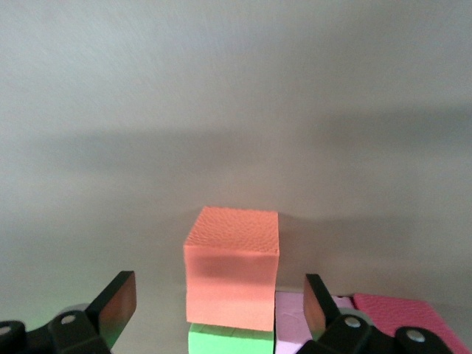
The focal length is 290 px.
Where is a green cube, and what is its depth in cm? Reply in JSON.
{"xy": [230, 341], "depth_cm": 19.6}
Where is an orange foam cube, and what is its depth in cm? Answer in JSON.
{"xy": [231, 266], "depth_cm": 17.2}
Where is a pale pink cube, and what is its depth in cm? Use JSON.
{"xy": [295, 317], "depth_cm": 21.8}
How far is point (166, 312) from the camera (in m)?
0.274
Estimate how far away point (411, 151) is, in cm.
19.8
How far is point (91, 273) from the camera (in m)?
0.268
